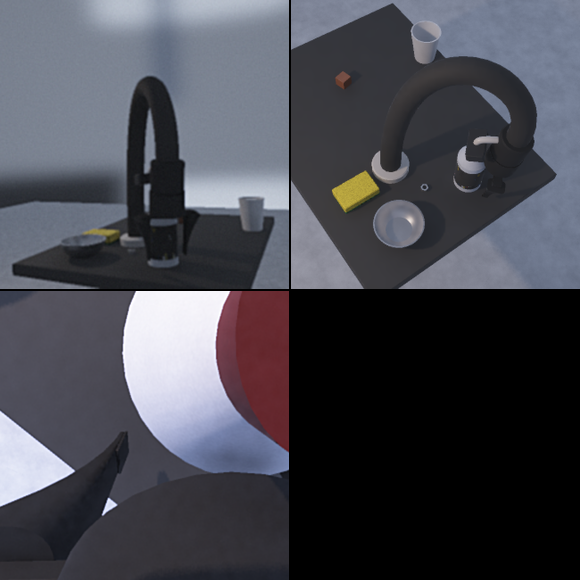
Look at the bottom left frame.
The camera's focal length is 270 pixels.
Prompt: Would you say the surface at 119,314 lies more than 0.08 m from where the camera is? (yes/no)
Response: yes

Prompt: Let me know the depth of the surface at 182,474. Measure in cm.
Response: Depth: 18.8 cm.

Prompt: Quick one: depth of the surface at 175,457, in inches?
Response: That's 7.3 in.

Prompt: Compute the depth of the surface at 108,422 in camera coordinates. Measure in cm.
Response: Close to 18.5 cm.

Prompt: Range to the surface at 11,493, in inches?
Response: The camera is 36.9 in from the surface at 11,493.

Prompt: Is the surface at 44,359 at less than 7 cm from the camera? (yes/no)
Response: no

